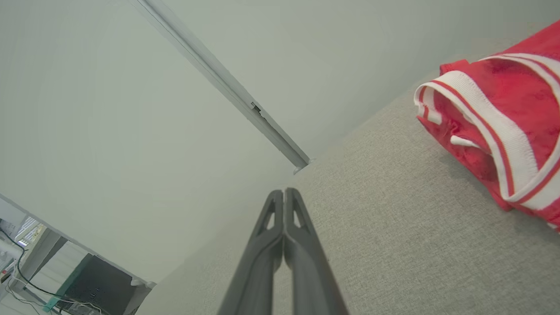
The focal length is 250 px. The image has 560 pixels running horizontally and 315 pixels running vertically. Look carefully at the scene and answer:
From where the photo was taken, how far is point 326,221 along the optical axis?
1.027ft

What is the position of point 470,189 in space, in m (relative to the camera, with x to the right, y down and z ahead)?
(0.168, 0.028, 0.213)

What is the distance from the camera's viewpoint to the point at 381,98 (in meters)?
0.71

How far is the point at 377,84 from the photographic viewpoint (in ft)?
2.29

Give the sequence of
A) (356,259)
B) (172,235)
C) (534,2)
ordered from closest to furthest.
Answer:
(356,259) → (534,2) → (172,235)

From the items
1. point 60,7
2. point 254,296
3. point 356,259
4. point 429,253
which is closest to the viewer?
point 254,296

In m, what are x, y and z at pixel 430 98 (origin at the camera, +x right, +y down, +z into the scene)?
(0.132, -0.051, 0.216)

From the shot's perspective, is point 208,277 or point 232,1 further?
point 232,1

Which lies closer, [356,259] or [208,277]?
[356,259]

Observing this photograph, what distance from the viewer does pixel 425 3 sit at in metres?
0.61

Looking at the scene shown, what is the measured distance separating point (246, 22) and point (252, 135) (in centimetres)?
31.9

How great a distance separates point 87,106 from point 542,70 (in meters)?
1.03

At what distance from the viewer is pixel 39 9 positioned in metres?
0.67

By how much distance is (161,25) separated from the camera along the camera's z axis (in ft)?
2.23

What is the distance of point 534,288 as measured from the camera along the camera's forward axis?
14.0cm

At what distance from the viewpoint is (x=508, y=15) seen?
59.2 cm

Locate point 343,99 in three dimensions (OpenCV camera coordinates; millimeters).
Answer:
(181, -169, 724)

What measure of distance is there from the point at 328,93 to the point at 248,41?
0.852 feet

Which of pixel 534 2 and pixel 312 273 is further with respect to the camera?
pixel 534 2

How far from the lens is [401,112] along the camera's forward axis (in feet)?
1.28

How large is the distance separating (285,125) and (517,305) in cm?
67.4

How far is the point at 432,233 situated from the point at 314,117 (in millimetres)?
578

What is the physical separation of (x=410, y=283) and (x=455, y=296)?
3.2 cm
